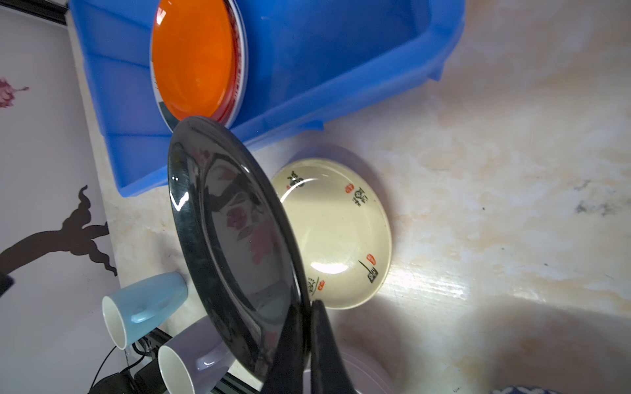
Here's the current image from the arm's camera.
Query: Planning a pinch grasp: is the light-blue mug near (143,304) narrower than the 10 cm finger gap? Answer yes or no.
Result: yes
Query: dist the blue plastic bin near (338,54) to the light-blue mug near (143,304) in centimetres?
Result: 42.9
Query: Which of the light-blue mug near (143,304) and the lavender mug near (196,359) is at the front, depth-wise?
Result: lavender mug
